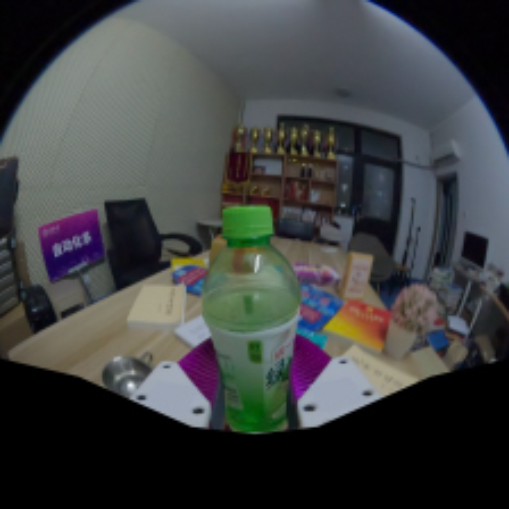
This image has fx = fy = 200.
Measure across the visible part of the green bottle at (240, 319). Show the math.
Real size ≈ 4.5 cm
Edges: (205, 319), (296, 319)
Apparent size = 296 - 205 = 91 px
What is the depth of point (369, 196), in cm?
272.6
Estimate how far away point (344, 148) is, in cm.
264.8
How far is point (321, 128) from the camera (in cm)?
265.4
